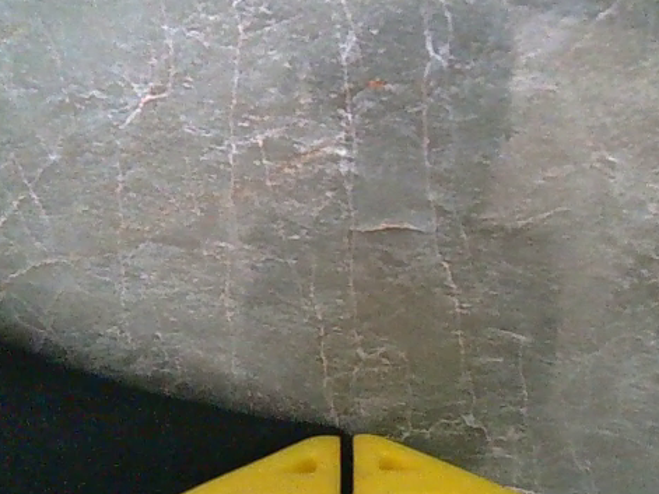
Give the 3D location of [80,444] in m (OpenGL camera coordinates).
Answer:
(-0.044, -0.035, -0.097)

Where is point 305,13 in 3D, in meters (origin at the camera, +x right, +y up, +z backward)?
(-0.003, 0.032, -0.075)

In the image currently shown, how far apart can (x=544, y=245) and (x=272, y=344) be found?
45 mm

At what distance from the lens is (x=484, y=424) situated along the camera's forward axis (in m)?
0.089

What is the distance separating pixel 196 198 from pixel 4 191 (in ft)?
0.103

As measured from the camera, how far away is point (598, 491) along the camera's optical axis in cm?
9.0

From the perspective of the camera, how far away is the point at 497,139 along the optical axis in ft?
0.251

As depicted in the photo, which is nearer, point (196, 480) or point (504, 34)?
point (504, 34)

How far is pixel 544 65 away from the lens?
0.240 ft

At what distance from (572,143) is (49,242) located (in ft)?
0.269

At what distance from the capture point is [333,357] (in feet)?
0.292

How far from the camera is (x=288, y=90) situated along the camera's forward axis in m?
0.078

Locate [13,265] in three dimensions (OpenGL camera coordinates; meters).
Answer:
(-0.052, -0.003, -0.092)

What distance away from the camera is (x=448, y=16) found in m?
0.073

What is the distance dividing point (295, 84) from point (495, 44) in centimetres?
2.8

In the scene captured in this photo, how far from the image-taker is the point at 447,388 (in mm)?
88

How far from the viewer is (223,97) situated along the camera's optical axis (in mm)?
80

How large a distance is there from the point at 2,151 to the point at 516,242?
3.16 inches
